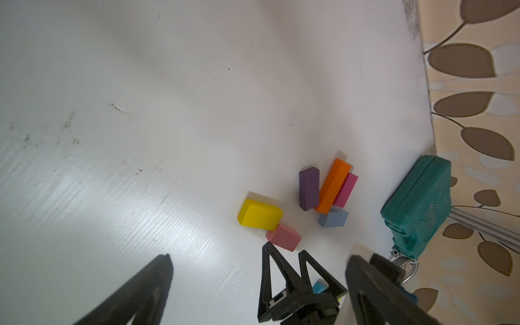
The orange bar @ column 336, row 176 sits 30 cm from the camera.
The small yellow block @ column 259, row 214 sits 24 cm from the camera.
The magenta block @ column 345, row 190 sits 32 cm from the camera.
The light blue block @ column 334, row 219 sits 33 cm from the camera.
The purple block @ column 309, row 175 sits 27 cm from the camera.
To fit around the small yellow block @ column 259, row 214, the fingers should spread 3 cm.
